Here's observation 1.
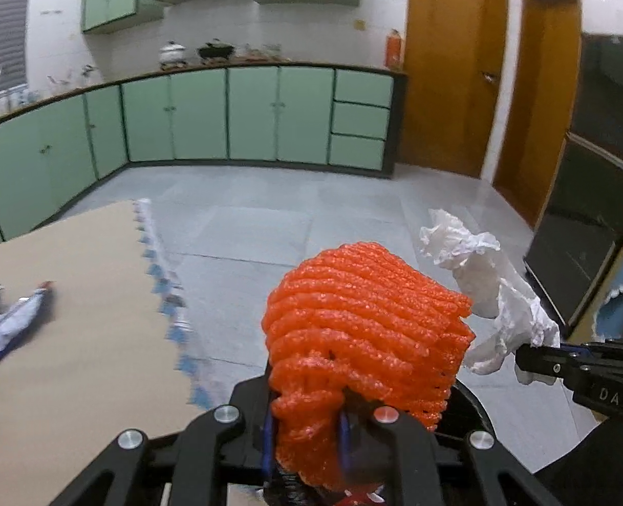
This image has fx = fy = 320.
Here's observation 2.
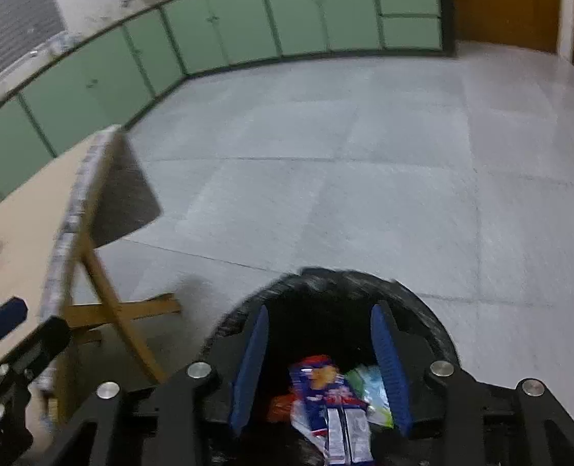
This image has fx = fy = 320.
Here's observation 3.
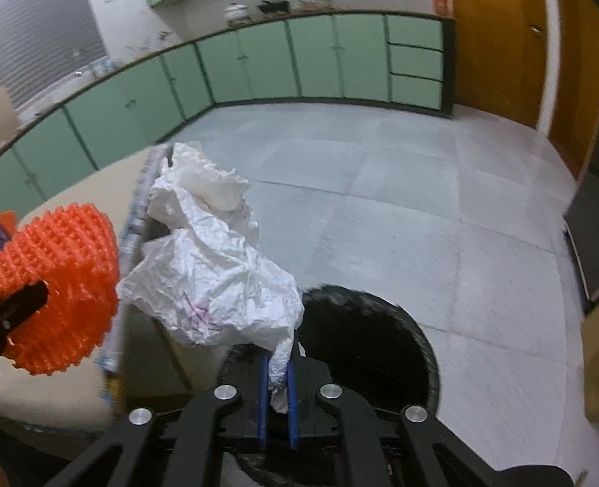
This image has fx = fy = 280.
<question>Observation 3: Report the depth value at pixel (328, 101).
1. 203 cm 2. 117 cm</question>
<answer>1. 203 cm</answer>
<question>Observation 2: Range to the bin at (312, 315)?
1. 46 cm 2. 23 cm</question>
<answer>1. 46 cm</answer>
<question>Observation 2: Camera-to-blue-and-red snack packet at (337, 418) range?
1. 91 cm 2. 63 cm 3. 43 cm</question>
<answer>3. 43 cm</answer>
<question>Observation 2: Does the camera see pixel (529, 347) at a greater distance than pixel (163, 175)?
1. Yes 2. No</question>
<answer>2. No</answer>
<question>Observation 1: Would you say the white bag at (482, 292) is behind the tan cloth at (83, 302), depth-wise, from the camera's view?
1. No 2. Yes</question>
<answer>1. No</answer>
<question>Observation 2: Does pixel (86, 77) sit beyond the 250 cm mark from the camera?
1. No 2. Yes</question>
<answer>1. No</answer>
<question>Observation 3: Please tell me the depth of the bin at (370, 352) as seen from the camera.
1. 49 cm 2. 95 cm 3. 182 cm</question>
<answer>1. 49 cm</answer>
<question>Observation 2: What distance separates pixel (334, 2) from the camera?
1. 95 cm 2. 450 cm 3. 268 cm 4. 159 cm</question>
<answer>4. 159 cm</answer>
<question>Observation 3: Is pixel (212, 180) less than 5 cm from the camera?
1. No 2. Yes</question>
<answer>1. No</answer>
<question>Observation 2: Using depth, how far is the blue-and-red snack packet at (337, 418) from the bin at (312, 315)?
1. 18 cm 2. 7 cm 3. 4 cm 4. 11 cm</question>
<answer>1. 18 cm</answer>
